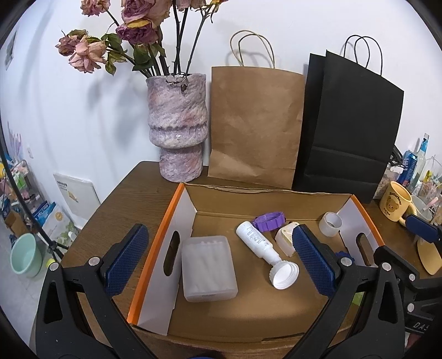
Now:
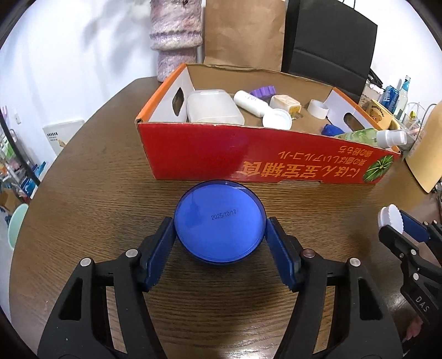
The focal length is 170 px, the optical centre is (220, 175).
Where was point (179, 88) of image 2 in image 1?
[175, 232]
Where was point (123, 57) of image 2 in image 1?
[127, 133]
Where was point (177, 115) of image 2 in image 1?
[168, 274]
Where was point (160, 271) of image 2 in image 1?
on the gripper
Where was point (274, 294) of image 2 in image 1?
out of view
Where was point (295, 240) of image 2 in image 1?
on the gripper
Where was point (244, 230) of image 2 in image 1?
out of view
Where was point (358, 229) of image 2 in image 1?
out of view
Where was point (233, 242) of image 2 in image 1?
out of view
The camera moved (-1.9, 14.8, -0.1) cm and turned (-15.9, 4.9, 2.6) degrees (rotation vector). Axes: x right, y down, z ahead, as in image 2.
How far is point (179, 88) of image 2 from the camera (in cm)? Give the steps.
Match in image 1: (175, 232)
Lens distortion: too large to triangulate
Depth ~ 22.2 cm
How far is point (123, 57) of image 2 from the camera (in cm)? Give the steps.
Match in image 1: (127, 133)
Lens distortion: too large to triangulate
Depth ~ 38.1 cm
